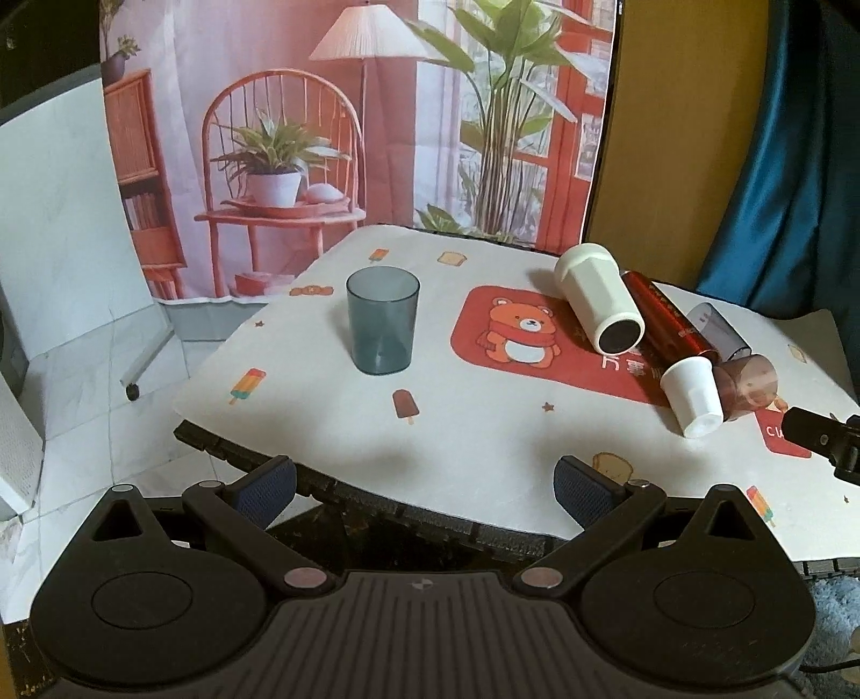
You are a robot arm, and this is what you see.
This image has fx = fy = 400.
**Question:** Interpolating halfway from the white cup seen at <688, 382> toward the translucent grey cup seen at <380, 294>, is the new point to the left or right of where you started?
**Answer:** left

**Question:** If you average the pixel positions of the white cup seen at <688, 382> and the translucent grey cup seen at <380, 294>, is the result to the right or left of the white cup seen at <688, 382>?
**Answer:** left

